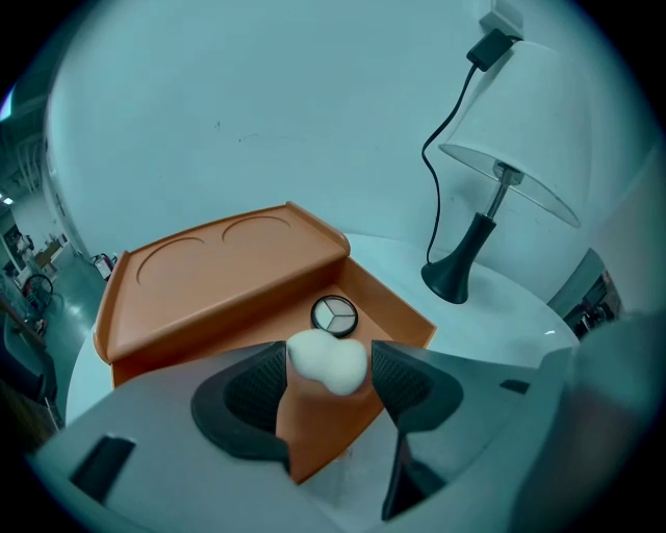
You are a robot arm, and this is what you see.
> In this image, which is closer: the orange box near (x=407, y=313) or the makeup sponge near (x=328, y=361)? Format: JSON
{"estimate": "makeup sponge"}
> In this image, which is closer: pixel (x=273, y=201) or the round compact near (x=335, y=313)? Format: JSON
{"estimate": "round compact near (x=335, y=313)"}
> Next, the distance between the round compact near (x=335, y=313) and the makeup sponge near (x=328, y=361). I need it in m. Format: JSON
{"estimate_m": 0.074}
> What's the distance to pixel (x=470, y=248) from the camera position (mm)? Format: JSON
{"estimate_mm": 194}
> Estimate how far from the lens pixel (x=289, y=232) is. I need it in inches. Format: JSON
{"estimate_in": 7.2}
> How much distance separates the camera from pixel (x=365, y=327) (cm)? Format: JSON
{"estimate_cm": 16.7}
